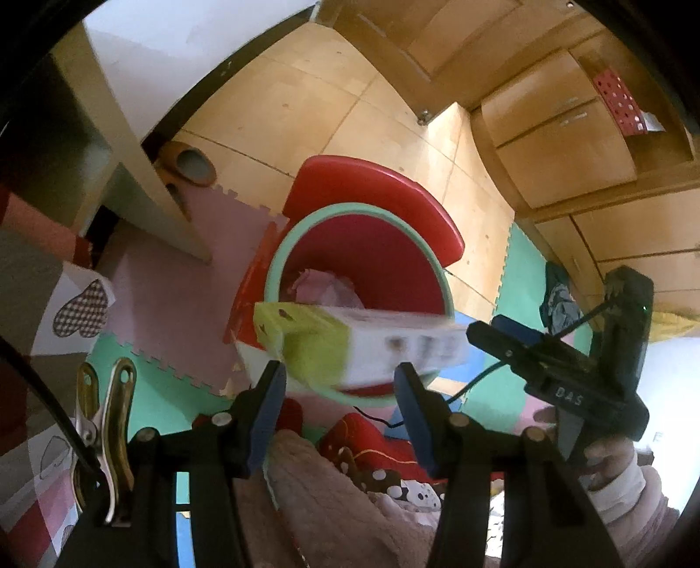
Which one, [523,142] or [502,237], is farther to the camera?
[502,237]

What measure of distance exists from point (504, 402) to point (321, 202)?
1.31m

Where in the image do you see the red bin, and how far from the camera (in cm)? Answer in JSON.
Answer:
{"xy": [372, 262], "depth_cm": 43.8}

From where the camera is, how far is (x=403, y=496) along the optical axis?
40.8cm

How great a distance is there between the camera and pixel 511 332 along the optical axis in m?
0.22

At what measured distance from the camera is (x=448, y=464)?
6.3cm

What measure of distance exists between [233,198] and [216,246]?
0.514ft

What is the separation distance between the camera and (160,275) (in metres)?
0.65

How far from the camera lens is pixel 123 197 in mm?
287

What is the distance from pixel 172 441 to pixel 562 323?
1.79 metres

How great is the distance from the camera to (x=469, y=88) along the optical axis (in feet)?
2.23

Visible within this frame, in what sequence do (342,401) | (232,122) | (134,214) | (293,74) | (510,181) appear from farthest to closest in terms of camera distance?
1. (510,181)
2. (293,74)
3. (232,122)
4. (134,214)
5. (342,401)

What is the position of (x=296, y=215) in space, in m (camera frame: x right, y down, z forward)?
(-0.067, -0.134, 0.416)

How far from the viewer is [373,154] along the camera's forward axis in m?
0.88

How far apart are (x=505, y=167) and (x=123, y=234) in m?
1.54

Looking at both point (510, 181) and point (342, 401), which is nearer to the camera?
point (342, 401)

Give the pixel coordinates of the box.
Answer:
(359,345)

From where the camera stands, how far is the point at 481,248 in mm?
1032

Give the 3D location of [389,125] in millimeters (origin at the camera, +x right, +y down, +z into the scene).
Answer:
(206, -705, 913)
